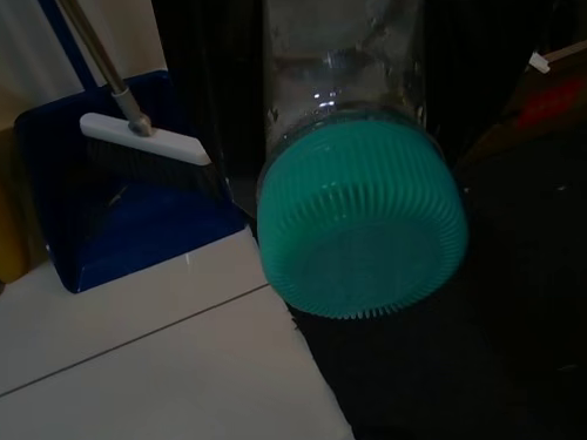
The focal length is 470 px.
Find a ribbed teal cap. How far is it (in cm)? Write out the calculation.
Pixel: (364, 229)
Edge pixels: (258, 235), (461, 201)
Apparent span = sqrt((461 - 258)^2 + (235 - 201)^2) = 206 px
Actual span: about 2.9 cm
Distance = focal length * actual span / apparent span = 470 * 2.9 / 206 = 6.6 cm
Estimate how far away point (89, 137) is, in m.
0.60
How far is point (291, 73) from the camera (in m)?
0.07
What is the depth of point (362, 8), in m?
0.07
